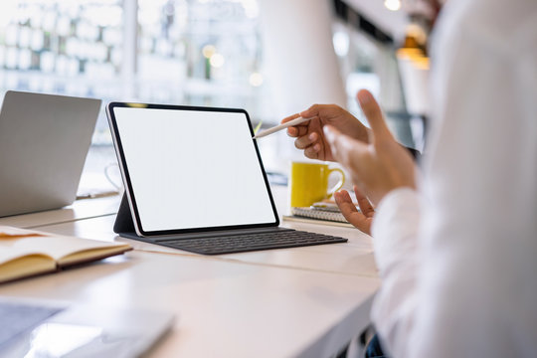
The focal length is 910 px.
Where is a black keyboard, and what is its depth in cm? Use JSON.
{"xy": [252, 242], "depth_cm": 128.4}
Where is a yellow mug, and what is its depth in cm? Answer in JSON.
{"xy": [311, 183], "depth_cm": 161.6}
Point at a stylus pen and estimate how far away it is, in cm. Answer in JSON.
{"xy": [280, 127], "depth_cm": 136.6}
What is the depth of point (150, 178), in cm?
133.4
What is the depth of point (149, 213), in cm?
131.6
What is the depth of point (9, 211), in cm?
143.5
